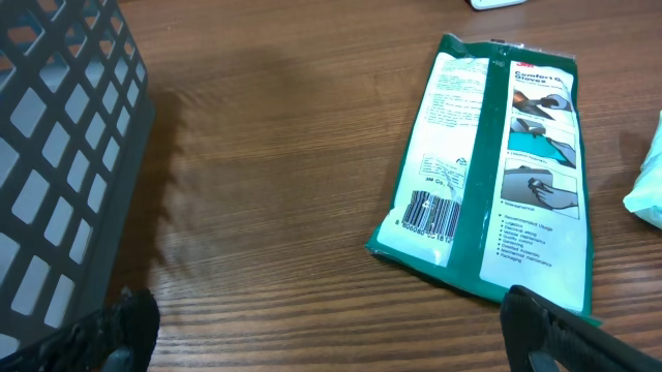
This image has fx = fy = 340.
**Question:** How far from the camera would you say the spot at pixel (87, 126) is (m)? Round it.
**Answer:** 0.22 m from the camera.

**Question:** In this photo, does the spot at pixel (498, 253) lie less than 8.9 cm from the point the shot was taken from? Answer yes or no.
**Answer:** No

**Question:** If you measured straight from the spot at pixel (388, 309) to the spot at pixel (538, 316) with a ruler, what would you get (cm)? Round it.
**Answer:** 15 cm or so.

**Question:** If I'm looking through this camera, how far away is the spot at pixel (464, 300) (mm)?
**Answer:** Somewhere near 214 mm.

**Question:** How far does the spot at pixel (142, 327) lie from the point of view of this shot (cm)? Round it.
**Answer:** I'd say 9 cm.

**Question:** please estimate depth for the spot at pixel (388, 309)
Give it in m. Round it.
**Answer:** It's 0.21 m away.

